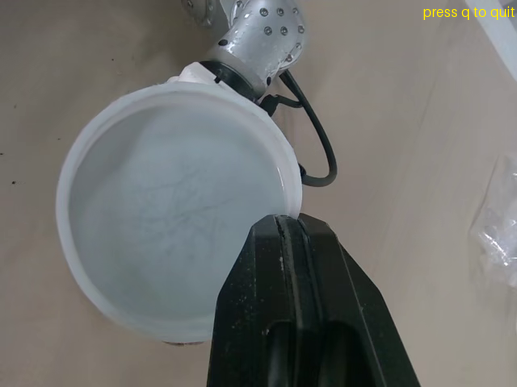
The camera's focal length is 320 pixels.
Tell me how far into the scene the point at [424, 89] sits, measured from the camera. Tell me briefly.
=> 42.7 cm or so.
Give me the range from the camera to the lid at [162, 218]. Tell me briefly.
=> About 10.9 cm.
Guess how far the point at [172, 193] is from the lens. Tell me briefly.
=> Somewhere near 10.9 cm.
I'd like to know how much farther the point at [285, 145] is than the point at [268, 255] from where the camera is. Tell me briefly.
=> Something like 3.2 cm.
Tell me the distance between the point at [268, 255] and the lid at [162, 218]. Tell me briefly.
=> 5.4 cm
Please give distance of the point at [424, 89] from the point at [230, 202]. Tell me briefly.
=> That's roughly 42.1 cm.
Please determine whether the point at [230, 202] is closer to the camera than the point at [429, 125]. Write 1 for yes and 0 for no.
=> 1
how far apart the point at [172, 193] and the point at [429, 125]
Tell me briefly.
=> The distance is about 42.2 cm.
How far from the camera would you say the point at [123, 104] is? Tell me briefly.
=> Around 9.1 cm.
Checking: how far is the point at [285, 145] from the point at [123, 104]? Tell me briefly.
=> ~4.9 cm
